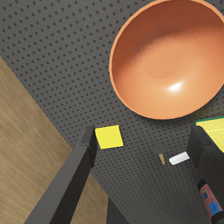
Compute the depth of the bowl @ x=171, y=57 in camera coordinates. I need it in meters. Around 0.242 meters.
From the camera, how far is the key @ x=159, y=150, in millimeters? Its depth is about 341 millimeters.
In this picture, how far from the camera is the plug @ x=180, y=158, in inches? Estimated at 13.4 inches.
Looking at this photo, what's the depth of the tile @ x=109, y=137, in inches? I'd say 12.7 inches.
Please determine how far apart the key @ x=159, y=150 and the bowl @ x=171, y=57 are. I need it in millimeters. roughly 189 millimeters
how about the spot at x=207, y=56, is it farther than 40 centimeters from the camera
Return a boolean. False
